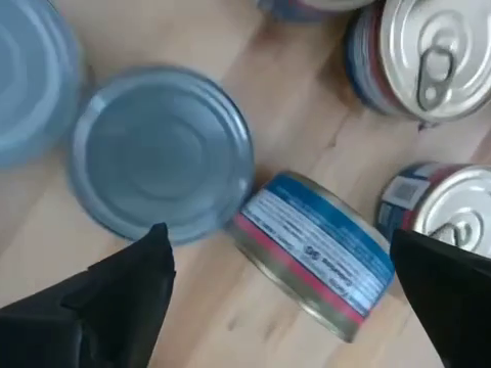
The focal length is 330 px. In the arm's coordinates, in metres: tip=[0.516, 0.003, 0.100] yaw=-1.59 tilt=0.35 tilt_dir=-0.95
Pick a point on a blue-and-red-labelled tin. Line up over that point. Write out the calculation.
Blue-and-red-labelled tin: pixel (309, 240)
Where the gripper would land: (258, 214)
Error right in the image ≈ 0.017 m
Error up in the image ≈ -0.009 m
Image right, in the arm's axes = (cos(yaw), sin(yaw)) = (cos(-1.59), sin(-1.59)) = (-0.019, -1.000)
Image up, in the arm's axes = (-sin(yaw), cos(yaw)) = (1.000, -0.019)
Move = error right × image right + error up × image up = 0.017 × (-0.019, -1.000) + (-0.009) × (1.000, -0.019) = (-0.009, -0.017) m
New position = tip + move = (0.516, 0.003) + (-0.009, -0.017) = (0.507, -0.014) m
Length of the move = √((-0.009)² + (-0.017)²) = 0.019 m
Lined up already (within 0.02 m)? 0.019 < 0.02, so yes
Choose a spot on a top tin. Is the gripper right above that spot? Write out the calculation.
Top tin: pixel (161, 154)
Where the gripper would land: (258, 214)
Error right in the image ≈ -0.040 m
Error up in the image ≈ 0.025 m
Image right, in the arm's axes = (cos(yaw), sin(yaw)) = (cos(-1.59), sin(-1.59)) = (-0.019, -1.000)
Image up, in the arm's axes = (-sin(yaw), cos(yaw)) = (1.000, -0.019)
Move = error right × image right + error up × image up = -0.040 × (-0.019, -1.000) + 0.025 × (1.000, -0.019) = (0.026, 0.040) m
New position = tip + move = (0.516, 0.003) + (0.026, 0.040) = (0.542, 0.043) m
Length of the move = √(0.026² + 0.040²) = 0.048 m
Lined up (within 0.02 m)? 0.048 ≥ 0.02, so no
